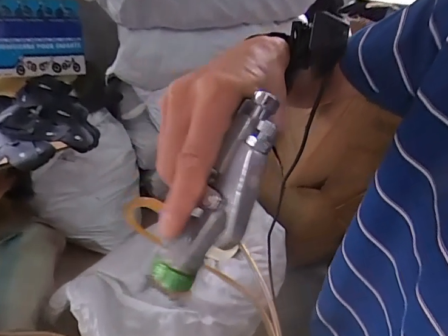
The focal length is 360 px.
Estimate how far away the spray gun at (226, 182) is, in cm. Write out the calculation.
Edges: (275, 97), (167, 293)
Real span ≈ 12.6 cm
Apparent span = sqrt((275 - 167)^2 + (293 - 97)^2) = 224 px
Distance from the camera = focal length * real span / apparent span = 360 * 12.6 / 224 = 20.2 cm
